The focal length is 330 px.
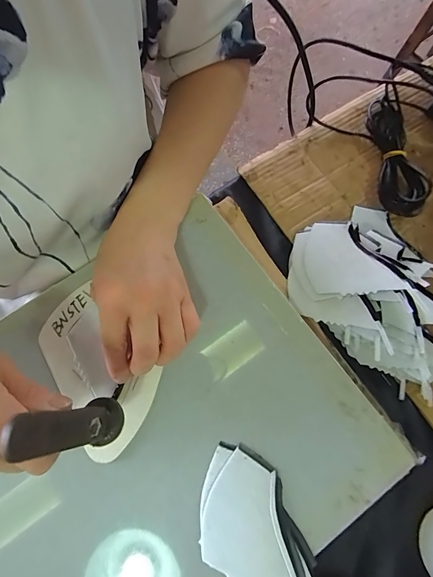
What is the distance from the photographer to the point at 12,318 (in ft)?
0.960

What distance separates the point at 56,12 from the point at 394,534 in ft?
1.455

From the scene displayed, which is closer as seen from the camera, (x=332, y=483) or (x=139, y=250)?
(x=139, y=250)

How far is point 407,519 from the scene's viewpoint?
1.041ft

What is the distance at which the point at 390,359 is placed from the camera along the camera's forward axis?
317 mm

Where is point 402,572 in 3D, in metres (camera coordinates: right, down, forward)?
(0.149, 0.228, 0.305)

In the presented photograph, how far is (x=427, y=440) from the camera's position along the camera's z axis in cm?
33.2

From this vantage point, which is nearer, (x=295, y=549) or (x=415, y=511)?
(x=295, y=549)

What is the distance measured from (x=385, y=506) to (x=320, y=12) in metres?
1.845

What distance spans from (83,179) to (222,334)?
0.170 m

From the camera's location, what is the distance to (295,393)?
0.960ft

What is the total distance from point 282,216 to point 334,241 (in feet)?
0.214

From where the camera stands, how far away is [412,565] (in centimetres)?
30.6

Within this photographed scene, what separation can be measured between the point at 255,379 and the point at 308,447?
0.209 ft

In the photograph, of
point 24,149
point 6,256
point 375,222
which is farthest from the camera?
point 375,222

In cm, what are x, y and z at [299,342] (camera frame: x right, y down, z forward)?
(7.0, 4.5, 29.8)

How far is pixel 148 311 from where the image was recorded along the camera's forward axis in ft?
0.784

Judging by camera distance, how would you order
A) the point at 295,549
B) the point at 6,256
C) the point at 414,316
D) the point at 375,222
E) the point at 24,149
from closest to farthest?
the point at 24,149 < the point at 6,256 < the point at 295,549 < the point at 414,316 < the point at 375,222

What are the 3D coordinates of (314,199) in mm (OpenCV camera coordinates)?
(108, -100, 374)

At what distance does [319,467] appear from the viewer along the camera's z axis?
28.2 centimetres

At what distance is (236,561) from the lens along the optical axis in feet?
0.847

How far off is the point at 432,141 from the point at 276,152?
18.9cm

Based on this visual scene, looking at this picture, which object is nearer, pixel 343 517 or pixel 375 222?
pixel 343 517
